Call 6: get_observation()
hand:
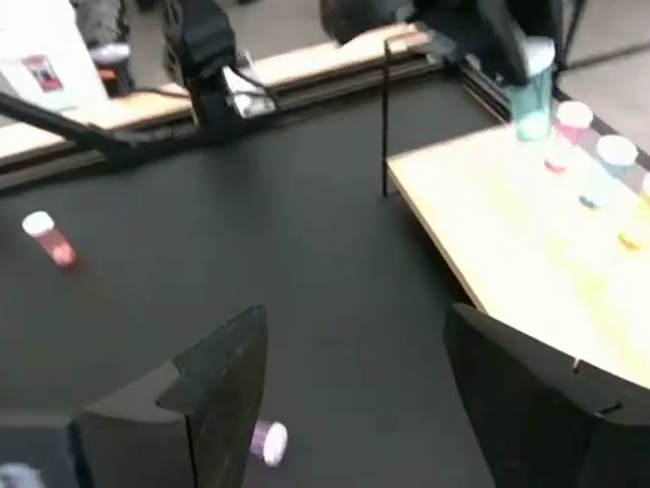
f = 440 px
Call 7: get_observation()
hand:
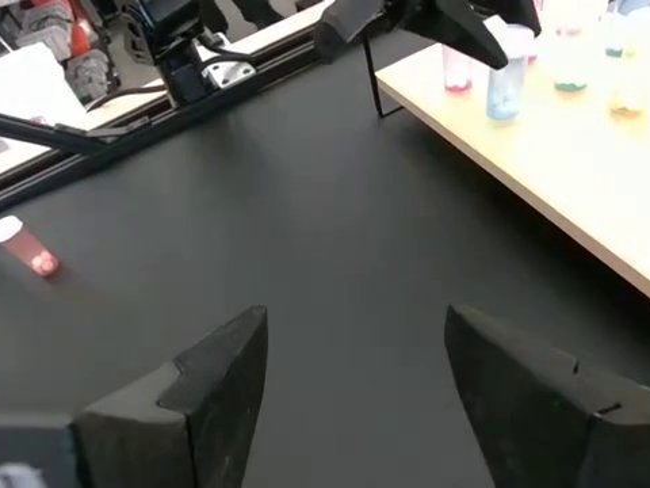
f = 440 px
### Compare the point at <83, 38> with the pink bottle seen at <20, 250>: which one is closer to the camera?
The pink bottle seen at <20, 250>

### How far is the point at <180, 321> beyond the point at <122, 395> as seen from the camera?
11.1 inches

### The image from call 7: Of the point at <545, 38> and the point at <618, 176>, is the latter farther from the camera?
No

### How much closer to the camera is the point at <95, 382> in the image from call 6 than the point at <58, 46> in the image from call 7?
71.2 inches

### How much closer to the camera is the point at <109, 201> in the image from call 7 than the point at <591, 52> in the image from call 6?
70.5 inches

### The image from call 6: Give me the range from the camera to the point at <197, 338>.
16.3 inches

